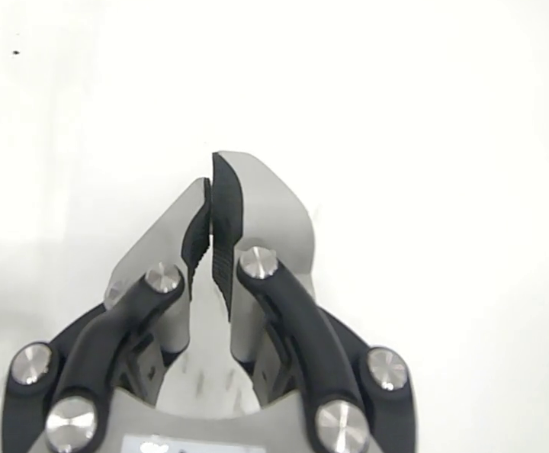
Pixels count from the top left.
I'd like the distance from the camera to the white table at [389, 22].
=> 21.2 centimeters.
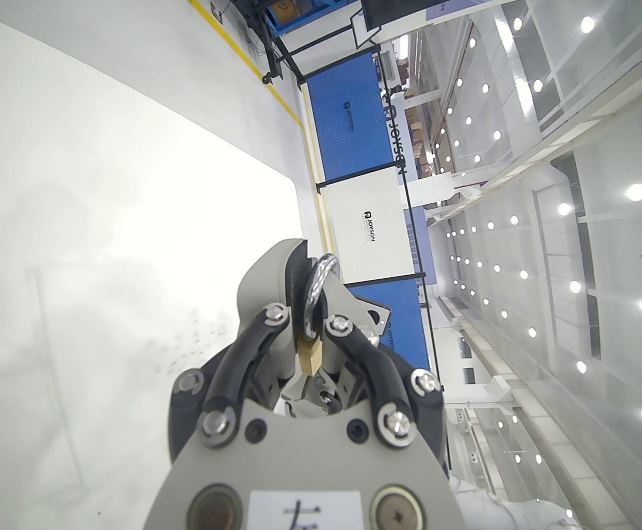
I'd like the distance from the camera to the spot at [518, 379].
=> 489.3 centimeters.
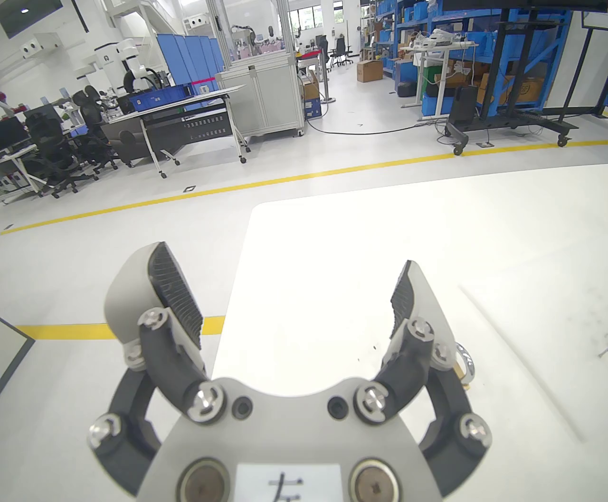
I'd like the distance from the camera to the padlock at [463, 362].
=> 24.7 centimeters.
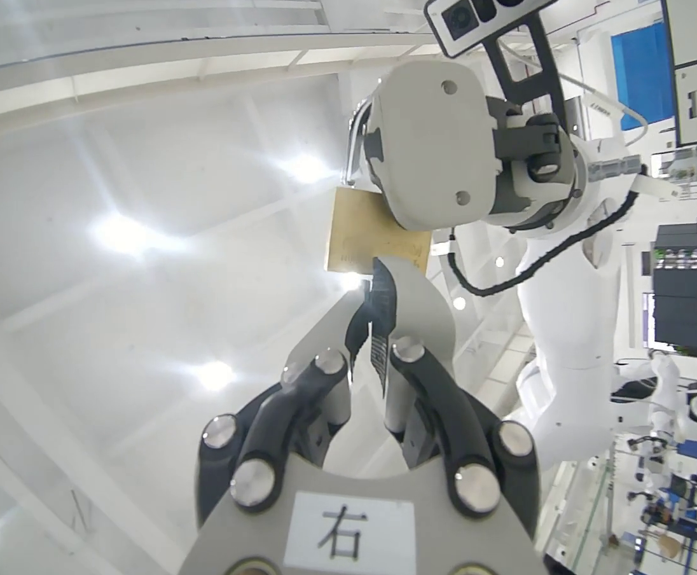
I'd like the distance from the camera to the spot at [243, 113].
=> 342.6 centimeters.
